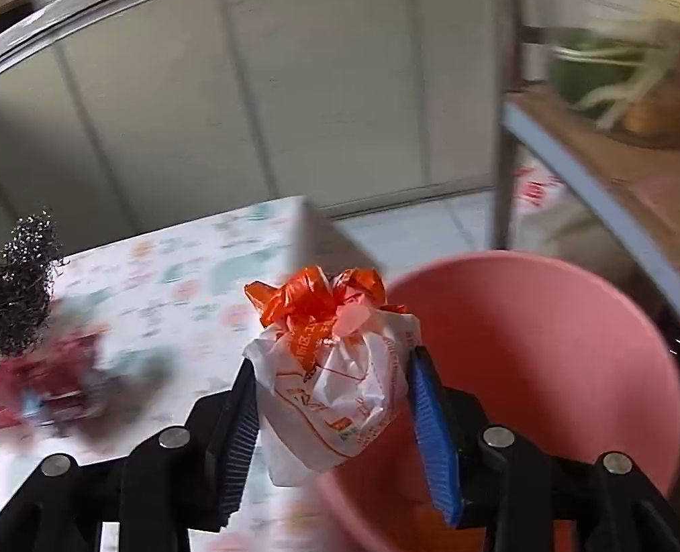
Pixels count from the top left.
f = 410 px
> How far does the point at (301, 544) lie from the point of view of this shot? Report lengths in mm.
approx. 171 millimeters
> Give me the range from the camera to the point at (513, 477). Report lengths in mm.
approx. 66 millimeters
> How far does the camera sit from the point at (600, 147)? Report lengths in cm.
approx. 31.5 centimeters
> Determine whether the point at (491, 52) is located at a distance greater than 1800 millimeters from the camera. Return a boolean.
false
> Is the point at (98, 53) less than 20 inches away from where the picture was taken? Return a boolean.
false
